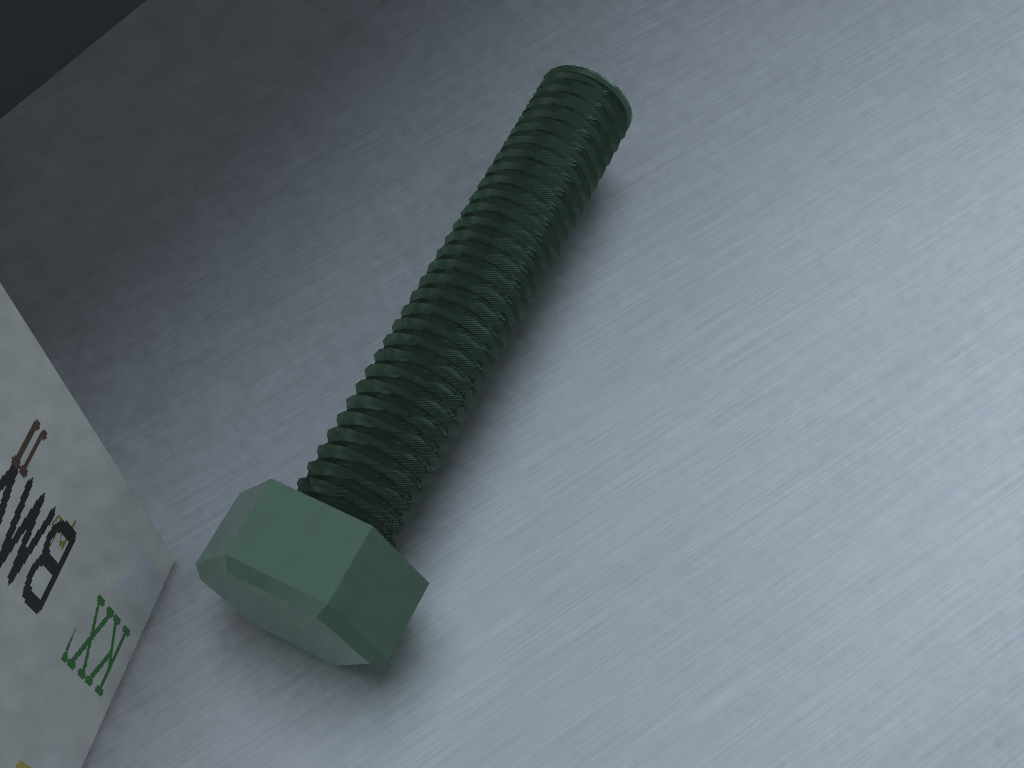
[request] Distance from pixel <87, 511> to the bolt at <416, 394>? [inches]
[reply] 2.3 in
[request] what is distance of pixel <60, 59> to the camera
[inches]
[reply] 11.4 in
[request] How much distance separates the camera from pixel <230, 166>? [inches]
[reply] 11.0 in
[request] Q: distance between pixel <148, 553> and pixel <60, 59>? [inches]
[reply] 4.7 in
